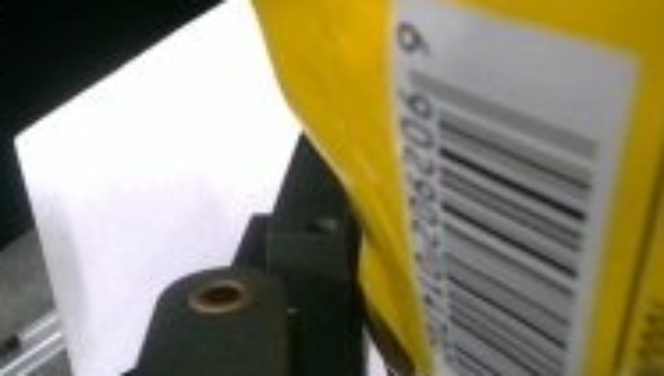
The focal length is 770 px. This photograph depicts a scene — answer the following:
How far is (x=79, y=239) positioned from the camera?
0.343 metres

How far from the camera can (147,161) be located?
0.358 meters

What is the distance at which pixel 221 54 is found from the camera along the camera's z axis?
38.8 cm

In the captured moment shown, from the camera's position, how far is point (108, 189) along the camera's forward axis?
0.358 meters

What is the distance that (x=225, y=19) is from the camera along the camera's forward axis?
0.407 m

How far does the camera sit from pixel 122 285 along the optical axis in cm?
31.5

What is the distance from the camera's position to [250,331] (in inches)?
3.07

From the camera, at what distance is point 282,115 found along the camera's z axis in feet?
1.108

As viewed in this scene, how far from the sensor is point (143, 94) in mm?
393
